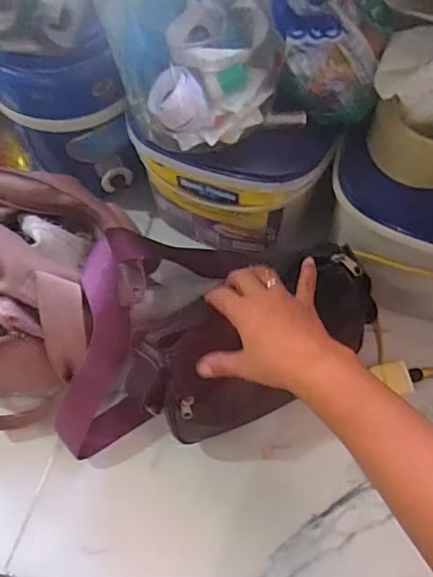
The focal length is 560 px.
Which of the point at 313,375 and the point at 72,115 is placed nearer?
the point at 313,375

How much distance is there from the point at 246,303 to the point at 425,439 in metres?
0.190

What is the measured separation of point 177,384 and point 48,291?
14.5 cm

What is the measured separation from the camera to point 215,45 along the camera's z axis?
1.812 ft

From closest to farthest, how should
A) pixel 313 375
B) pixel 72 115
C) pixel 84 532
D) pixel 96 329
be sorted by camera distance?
pixel 313 375
pixel 96 329
pixel 84 532
pixel 72 115

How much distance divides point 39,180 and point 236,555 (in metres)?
0.432

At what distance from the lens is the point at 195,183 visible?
609mm

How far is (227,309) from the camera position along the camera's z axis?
50.3 centimetres

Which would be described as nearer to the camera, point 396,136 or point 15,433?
point 396,136

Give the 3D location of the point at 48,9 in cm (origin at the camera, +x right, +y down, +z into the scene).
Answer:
(-14.5, -23.8, 50.2)

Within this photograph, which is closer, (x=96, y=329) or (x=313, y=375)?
(x=313, y=375)

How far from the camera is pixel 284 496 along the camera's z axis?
57.7cm

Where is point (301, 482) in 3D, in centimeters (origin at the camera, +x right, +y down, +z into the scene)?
(9.1, 20.7, 58.1)

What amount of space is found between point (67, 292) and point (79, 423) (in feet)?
0.480

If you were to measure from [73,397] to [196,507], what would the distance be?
0.174 metres

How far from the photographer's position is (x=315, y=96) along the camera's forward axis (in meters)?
0.561

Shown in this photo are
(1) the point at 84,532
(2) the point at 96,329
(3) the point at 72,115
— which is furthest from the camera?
(3) the point at 72,115

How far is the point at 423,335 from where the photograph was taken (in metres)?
0.663

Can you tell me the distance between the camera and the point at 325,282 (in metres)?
0.566

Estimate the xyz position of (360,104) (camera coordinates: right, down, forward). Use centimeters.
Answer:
(13.9, -17.5, 55.6)

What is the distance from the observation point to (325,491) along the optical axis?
1.888ft

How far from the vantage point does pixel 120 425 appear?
1.980 ft

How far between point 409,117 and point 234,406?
323 millimetres
